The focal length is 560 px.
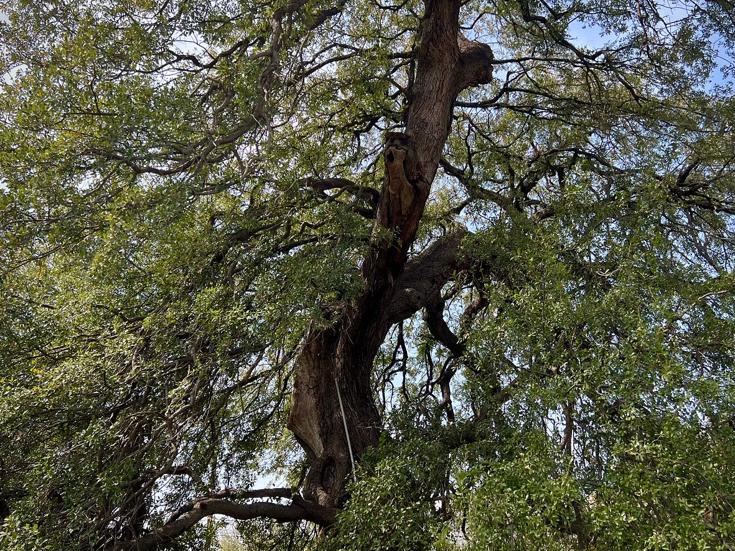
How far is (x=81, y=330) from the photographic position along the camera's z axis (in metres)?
4.29

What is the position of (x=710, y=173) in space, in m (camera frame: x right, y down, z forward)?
(3.43, -1.02, 5.40)

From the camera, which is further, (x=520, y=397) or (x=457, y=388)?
(x=457, y=388)

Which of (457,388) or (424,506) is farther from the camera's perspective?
(457,388)

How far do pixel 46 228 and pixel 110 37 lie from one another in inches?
65.0

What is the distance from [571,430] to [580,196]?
202 centimetres

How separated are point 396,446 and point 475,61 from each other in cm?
373

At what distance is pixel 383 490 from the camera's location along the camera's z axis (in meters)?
3.67

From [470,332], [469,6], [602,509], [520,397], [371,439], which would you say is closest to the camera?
[602,509]

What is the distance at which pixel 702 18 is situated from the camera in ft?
17.3

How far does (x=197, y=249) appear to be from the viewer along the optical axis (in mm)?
4361

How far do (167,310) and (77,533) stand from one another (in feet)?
4.97

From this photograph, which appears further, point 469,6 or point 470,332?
point 469,6

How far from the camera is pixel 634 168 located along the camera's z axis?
5.37m

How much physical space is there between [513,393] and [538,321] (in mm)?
488

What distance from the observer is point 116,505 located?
3.80 metres

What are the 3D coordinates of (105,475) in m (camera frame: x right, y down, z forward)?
(-1.65, 1.26, 3.67)

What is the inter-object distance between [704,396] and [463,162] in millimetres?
4995

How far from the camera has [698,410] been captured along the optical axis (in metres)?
2.84

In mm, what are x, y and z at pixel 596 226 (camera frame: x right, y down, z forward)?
(1783, -385, 4260)

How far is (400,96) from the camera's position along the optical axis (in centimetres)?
684

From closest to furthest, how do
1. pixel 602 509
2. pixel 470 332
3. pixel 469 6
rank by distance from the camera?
pixel 602 509, pixel 470 332, pixel 469 6

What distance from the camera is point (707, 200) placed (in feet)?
17.6
